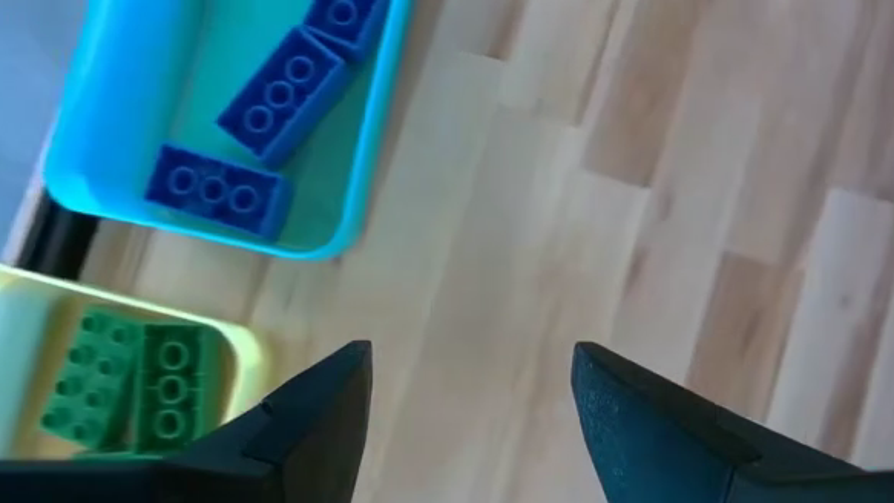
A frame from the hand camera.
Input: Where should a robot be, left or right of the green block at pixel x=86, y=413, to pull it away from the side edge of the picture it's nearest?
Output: right
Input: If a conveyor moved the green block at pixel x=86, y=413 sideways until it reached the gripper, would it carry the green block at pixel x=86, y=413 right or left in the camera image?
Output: right
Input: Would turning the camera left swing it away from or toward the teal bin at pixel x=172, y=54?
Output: toward
